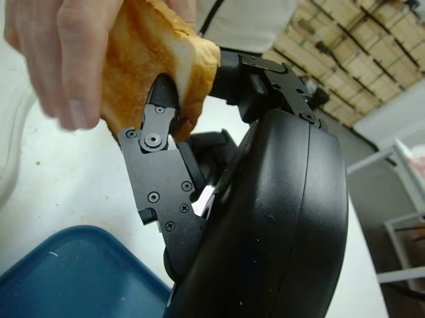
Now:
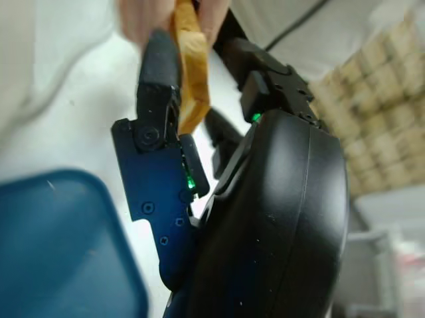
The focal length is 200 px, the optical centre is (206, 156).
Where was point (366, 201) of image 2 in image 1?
[365, 124]
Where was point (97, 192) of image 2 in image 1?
[100, 239]
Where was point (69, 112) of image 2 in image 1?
[40, 176]
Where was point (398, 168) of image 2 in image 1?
[383, 81]
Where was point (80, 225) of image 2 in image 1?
[97, 277]
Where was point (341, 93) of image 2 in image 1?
[302, 33]
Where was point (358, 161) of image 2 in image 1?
[344, 91]
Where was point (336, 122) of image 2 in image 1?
[308, 62]
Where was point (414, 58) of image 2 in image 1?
out of view
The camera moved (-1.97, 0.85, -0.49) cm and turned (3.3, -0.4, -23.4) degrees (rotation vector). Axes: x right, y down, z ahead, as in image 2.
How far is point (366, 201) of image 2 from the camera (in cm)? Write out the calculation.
Match in image 1: (365, 124)
Lens distortion: small
Without the rotation = (365, 124) rotated by (-3.3, 0.4, 23.4) degrees = (365, 202)
Parallax in x = 365 - 366 = -1 px, too small to triangulate
Depth ≈ 301.5 cm
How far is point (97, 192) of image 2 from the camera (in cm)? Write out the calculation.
Match in image 1: (100, 239)
Lens distortion: small
Without the rotation = (100, 239) rotated by (-3.3, 0.4, 23.4) degrees = (73, 202)
Parallax in x = 73 - 97 = -24 px
Pixels from centre = 73 - 206 = -133 px
Depth = (focal length * move right - pixels from centre * move ahead) / parallax = (200 * (-1.97) - (-133) * (-0.49)) / (-24) = (-394 - 65.17) / (-24) = -459.17 / (-24) = 19.1 cm
